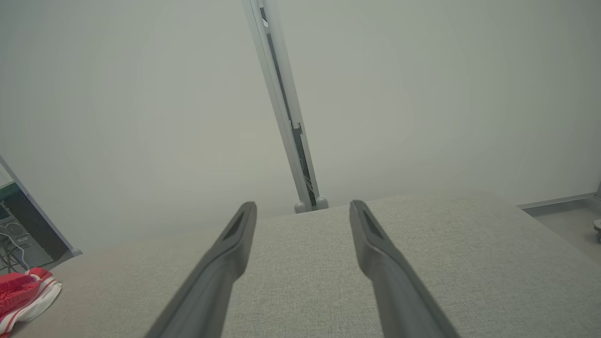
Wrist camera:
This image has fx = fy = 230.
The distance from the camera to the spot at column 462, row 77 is 23 in.
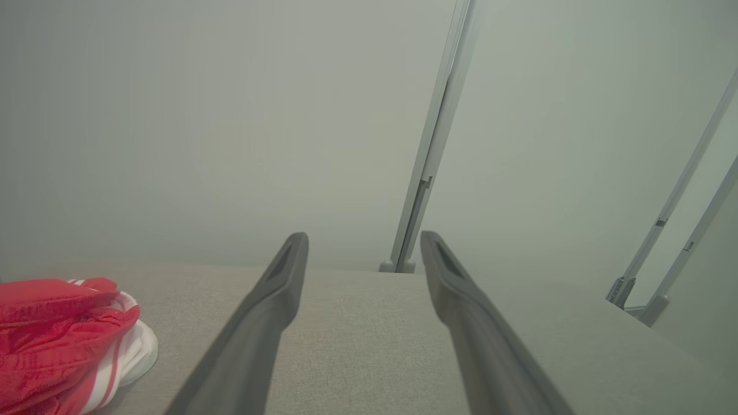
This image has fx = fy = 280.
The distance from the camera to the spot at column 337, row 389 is 11 in.
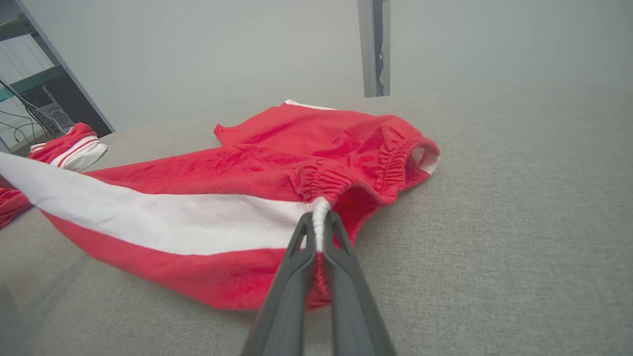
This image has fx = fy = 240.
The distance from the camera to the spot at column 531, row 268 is 6 in.
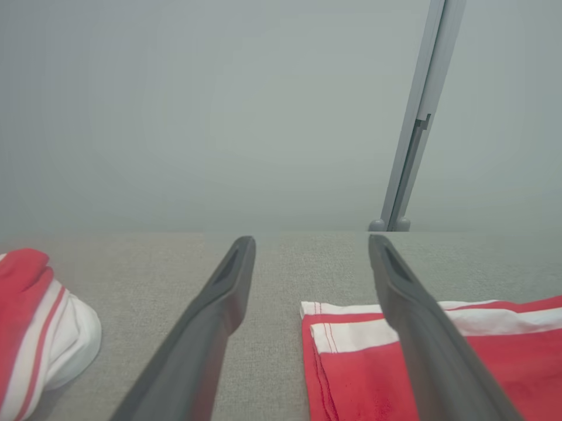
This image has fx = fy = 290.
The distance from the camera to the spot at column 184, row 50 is 21 in.
